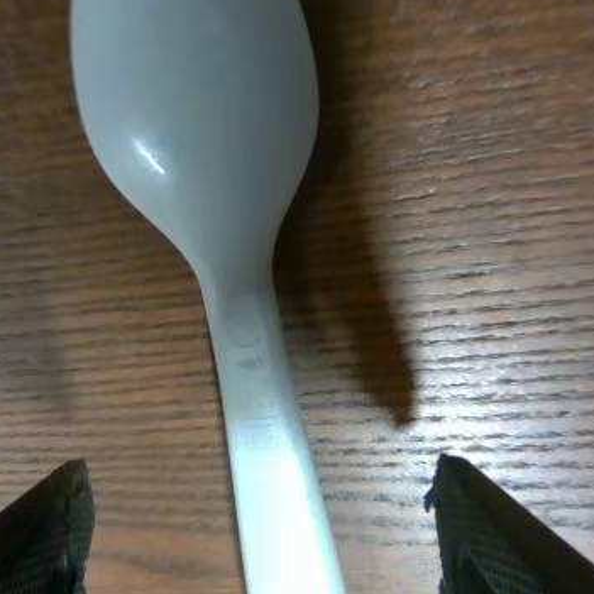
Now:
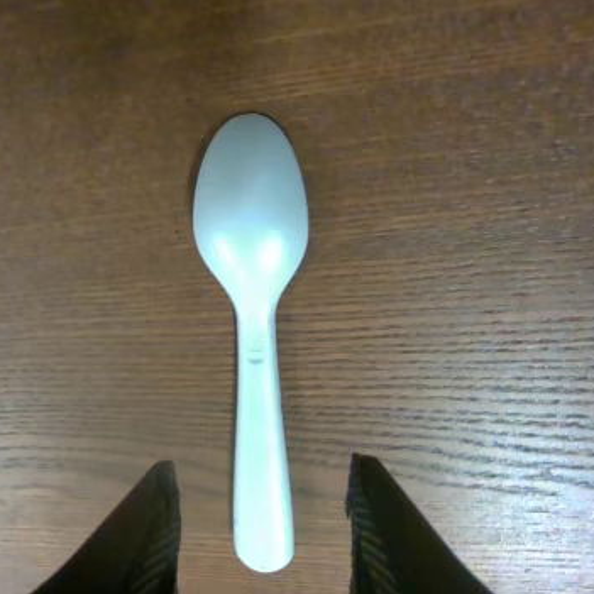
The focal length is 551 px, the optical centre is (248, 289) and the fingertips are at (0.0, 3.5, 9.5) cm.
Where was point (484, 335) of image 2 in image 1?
[454, 316]
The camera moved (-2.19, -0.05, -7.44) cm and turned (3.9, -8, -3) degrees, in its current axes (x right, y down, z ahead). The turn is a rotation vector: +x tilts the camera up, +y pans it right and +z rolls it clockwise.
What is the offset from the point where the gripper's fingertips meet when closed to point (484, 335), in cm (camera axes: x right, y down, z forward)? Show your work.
Match in image 1: (454, 316)
Lens distortion: small
Corrected for the turn = (454, 316) rotated by (-3.9, 8, 3) degrees = (546, 371)
Disparity in x = 546 − 484 = 62 px
Pixels from centre = 546 − 248 = 298 px
Depth = (focal length × move right − pixels from centre × move ahead) / disparity = (551 × (-2.19) − 298 × (-7.44)) / 62 = (-1206.69 − (-2217.12)) / 62 = 1010.43 / 62 = 16.3 cm
Right of the camera = (x − centre x) × depth / focal length = (484 − 248) × 16.3 / 551 = 7.0 cm
Down from the camera = (y − centre y) × depth / focal length = (335 − 289) × 16.3 / 551 = 1.4 cm
Offset = (right, down, depth) − fingertips = (7.0, 1.4, 16.3) − (0.0, 3.5, 9.5) = (7.0, -2.1, 6.8) cm
Between the fingers? no
